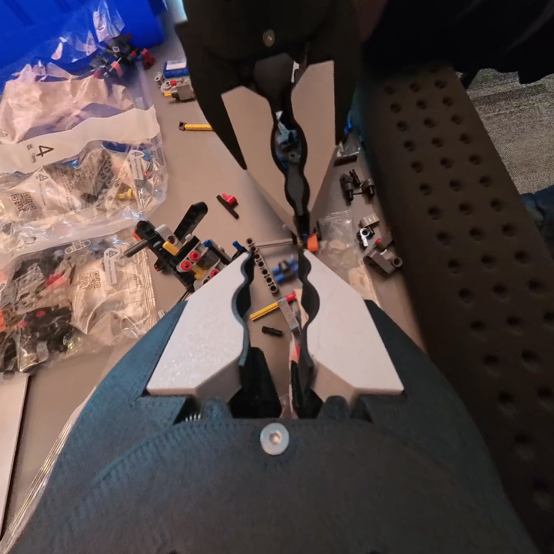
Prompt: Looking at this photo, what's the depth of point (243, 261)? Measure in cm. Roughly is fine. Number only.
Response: 12

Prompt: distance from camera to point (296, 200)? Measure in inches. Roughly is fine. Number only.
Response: 9

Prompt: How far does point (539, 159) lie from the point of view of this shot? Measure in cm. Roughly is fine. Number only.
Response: 95

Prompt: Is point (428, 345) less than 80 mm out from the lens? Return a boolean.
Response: False

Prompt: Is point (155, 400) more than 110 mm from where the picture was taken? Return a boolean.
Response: False

